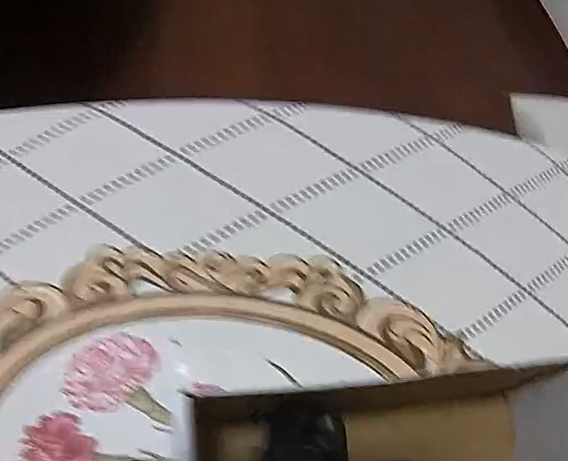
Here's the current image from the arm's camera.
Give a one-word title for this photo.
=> Tabletop
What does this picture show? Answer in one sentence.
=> It shows part of an open cardboard box on a white tabletop printed with flowers, a scrolled frame and a diamond grid.
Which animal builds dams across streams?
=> The beaver
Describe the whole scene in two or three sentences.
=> A white surface with a curved edge is decorated with crossing grey lines, an ornate tan scroll border and pink flowers. An open brown cardboard box with something dark inside sits at the bottom of the view. Beyond the edge of the surface is a dark reddish-brown area.
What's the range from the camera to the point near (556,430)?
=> Looks like 20.4 cm.
